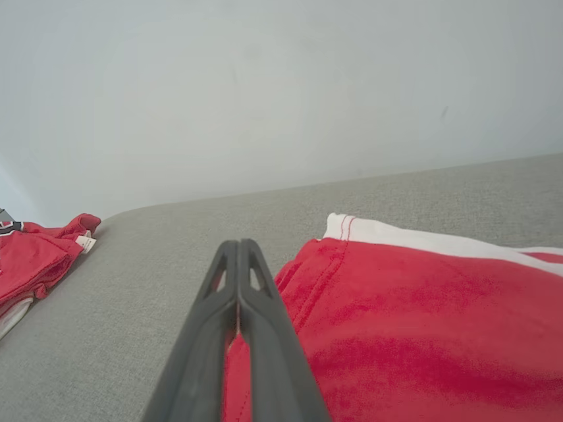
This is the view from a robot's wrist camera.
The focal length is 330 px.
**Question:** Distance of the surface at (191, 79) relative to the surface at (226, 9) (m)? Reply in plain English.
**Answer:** Between the surface at (226, 9) and the surface at (191, 79), the distance is 0.118 m.

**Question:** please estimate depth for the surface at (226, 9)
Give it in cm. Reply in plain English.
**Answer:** Looking through the camera, the surface at (226, 9) is about 45.8 cm away.

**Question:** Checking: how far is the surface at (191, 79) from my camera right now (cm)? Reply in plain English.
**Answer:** The distance between the lens and the surface at (191, 79) is 53.0 cm.

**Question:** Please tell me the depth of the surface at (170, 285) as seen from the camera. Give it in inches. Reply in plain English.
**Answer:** The range from the camera to the surface at (170, 285) is 11.2 in.

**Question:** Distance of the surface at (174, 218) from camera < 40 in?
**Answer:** yes

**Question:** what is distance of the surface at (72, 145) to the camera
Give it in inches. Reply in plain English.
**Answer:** The surface at (72, 145) lies at roughly 27.8 in from the camera.

